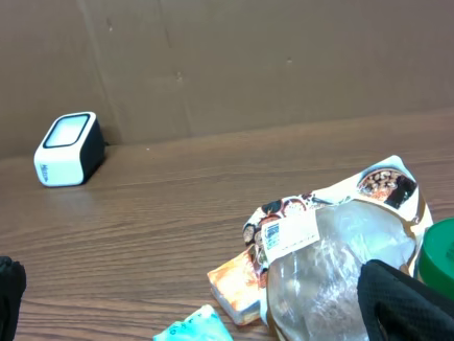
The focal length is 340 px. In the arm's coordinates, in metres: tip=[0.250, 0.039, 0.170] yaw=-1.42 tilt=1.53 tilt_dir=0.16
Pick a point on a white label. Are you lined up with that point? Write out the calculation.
White label: pixel (290, 233)
Spot straight below the gripper: below the image
Gap right in the image ~ 0.049 m
Gap up in the image ~ 0.138 m
Image right, in the arm's axes = (cos(yaw), sin(yaw)) = (cos(-1.42), sin(-1.42)) = (0.150, -0.989)
Image up, in the arm's axes = (-sin(yaw), cos(yaw)) = (0.989, 0.150)
Move = gap right * image right + gap up * image up = 0.049 * (0.150, -0.989) + 0.138 * (0.989, 0.150) = (0.144, -0.028) m
Goal = tip + move = (0.250, 0.039) + (0.144, -0.028) = (0.394, 0.011) m
Length of the move = sqrt(0.144**2 + (-0.028)**2) = 0.147 m
Lined up (within 0.02 m)? 0.147 >= 0.02, so no
